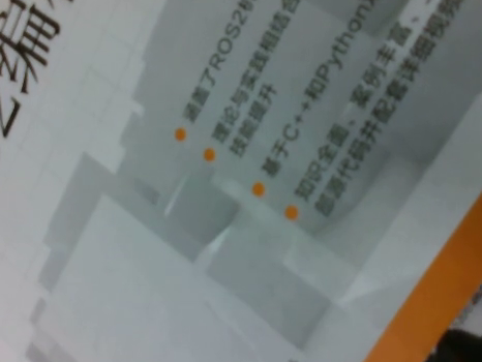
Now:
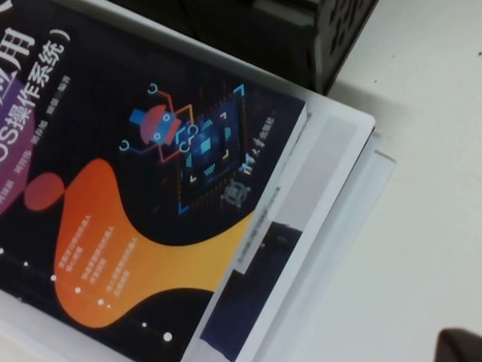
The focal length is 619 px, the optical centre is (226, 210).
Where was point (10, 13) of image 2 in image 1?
out of view
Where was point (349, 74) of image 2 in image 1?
out of view
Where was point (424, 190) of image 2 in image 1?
out of view
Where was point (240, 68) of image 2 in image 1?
out of view
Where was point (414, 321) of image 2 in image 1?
out of view
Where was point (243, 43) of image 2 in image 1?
out of view
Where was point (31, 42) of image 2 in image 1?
out of view
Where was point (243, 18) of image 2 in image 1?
out of view
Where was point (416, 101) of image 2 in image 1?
out of view
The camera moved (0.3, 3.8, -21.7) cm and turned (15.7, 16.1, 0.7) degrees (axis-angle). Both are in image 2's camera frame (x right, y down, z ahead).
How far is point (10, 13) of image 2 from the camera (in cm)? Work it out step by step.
Same point in image 1: out of view, so can't triangulate
Depth ~ 41.3 cm
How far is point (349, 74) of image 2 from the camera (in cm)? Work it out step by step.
Same point in image 1: out of view, so can't triangulate
Depth ~ 41.1 cm
